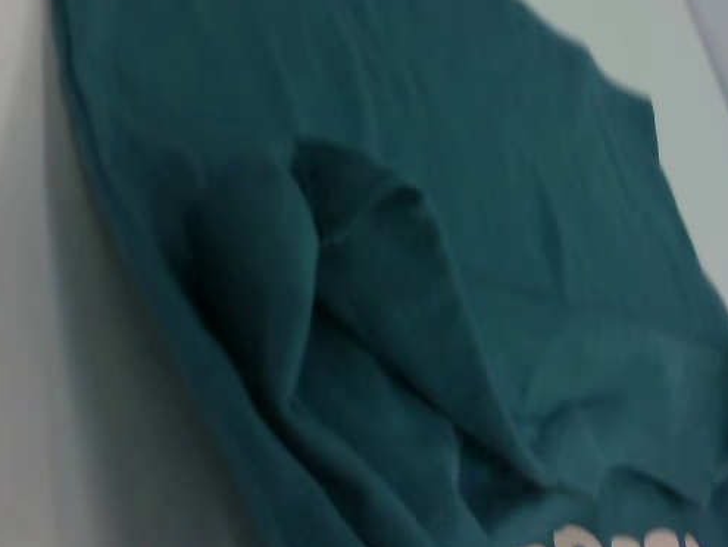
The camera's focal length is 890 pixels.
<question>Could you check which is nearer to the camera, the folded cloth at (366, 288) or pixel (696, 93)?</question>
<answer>the folded cloth at (366, 288)</answer>
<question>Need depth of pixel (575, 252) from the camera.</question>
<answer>roughly 48.1 cm</answer>
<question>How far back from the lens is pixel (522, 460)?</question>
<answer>roughly 33.5 cm</answer>
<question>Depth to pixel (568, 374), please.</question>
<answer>roughly 41.2 cm</answer>
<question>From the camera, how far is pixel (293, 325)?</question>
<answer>roughly 24.6 cm</answer>
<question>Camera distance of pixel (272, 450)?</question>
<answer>roughly 23.7 cm</answer>
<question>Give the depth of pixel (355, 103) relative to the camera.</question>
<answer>roughly 36.7 cm</answer>
